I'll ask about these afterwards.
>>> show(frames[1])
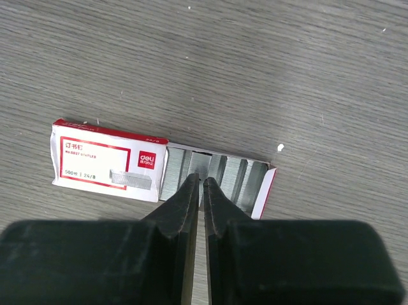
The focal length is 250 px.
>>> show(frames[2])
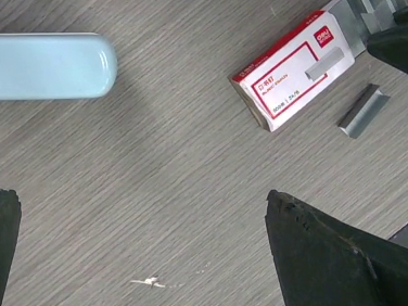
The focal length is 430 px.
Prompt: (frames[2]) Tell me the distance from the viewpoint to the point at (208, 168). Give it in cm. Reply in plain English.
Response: The point at (208, 168) has a depth from the camera of 27.3 centimeters.

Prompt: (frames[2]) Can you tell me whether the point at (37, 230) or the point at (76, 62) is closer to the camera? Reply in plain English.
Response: Of the two, the point at (37, 230) and the point at (76, 62), the one nearest the camera is the point at (76, 62).

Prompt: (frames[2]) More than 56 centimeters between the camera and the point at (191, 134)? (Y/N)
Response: N

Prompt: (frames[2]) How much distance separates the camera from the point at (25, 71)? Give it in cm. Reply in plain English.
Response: From the lens, the point at (25, 71) is about 17.7 centimeters away.

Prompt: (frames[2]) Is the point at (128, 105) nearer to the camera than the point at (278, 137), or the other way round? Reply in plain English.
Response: Looking at the point at (278, 137) and the point at (128, 105), what sits nearer the lens is the point at (128, 105).

